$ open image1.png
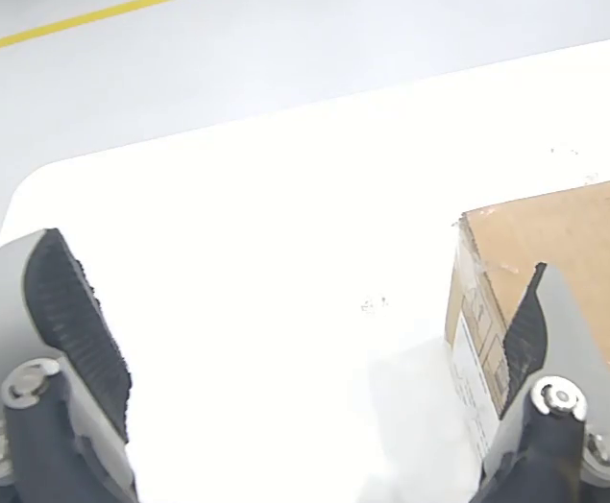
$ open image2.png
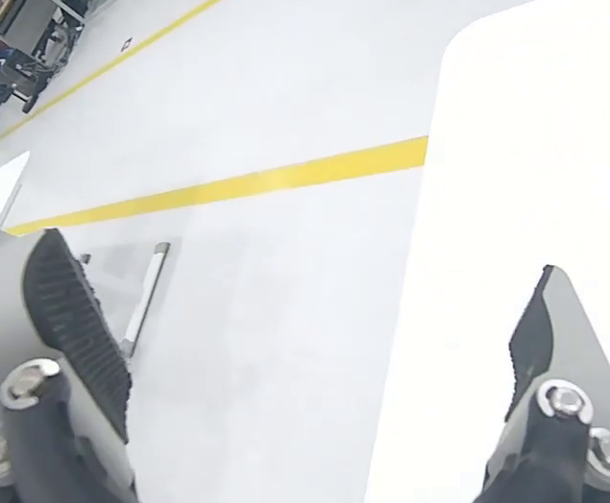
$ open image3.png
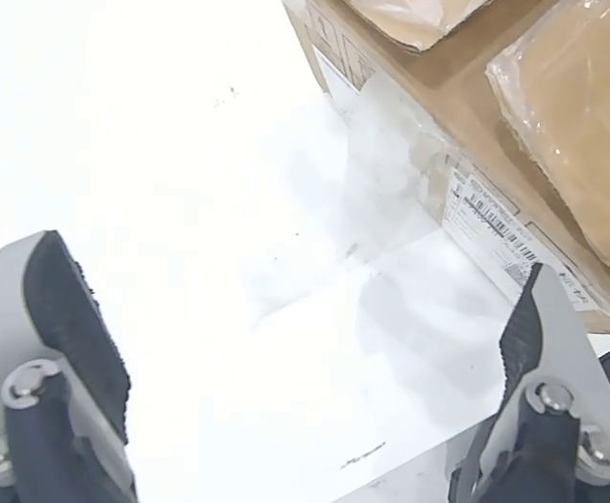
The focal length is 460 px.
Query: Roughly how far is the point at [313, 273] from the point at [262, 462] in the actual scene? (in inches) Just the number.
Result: 5.7
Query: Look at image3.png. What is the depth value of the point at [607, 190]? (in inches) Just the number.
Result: 6.1
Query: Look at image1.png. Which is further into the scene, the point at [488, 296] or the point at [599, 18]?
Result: point at [599, 18]
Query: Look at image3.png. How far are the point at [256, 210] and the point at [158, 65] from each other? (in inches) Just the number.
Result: 6.5
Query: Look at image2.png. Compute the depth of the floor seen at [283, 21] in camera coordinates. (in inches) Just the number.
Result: 81.8
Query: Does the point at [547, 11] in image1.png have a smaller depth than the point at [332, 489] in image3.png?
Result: No
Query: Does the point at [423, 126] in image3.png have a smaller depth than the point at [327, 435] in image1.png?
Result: Yes
